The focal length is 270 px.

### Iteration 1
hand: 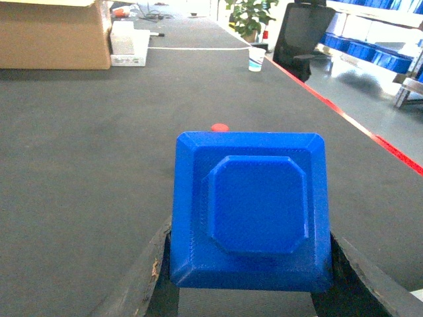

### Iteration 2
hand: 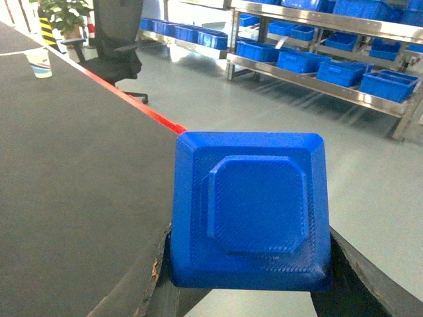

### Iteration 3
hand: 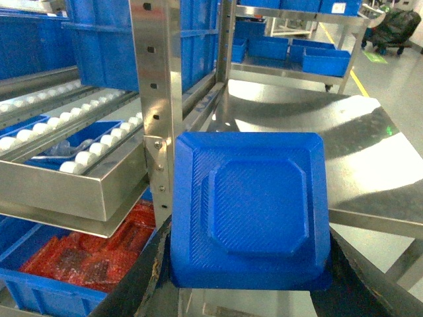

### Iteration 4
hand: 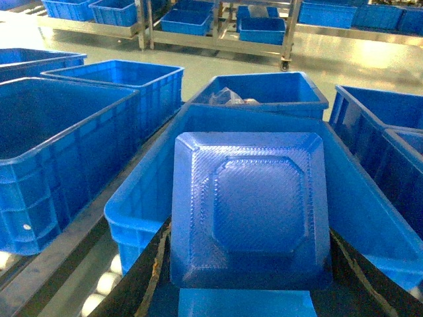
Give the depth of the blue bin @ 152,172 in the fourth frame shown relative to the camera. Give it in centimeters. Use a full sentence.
The camera sees the blue bin @ 152,172 in the fourth frame shown at a depth of 37.1cm.
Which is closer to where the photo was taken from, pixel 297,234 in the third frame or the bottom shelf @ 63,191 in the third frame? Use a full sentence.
Of the two, pixel 297,234 in the third frame and the bottom shelf @ 63,191 in the third frame, the one nearest the camera is pixel 297,234 in the third frame.
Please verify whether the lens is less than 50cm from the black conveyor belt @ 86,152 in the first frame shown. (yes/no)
no
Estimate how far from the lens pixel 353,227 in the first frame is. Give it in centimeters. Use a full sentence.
The distance from the camera to pixel 353,227 in the first frame comes out to 49.2cm.
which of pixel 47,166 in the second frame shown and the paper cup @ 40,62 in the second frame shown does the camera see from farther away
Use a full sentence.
Seen from the camera, of pixel 47,166 in the second frame shown and the paper cup @ 40,62 in the second frame shown the further one is the paper cup @ 40,62 in the second frame shown.
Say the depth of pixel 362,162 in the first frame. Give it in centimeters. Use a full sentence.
The depth at pixel 362,162 in the first frame is 67.2cm.
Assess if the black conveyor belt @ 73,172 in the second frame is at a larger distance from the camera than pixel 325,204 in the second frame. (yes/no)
yes
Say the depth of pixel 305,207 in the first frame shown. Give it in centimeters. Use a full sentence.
The distance from the camera to pixel 305,207 in the first frame shown comes out to 7.3cm.
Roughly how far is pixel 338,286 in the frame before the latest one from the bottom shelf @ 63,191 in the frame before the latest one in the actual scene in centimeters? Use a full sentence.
Measured point to point, pixel 338,286 in the frame before the latest one and the bottom shelf @ 63,191 in the frame before the latest one are 35.9cm apart.
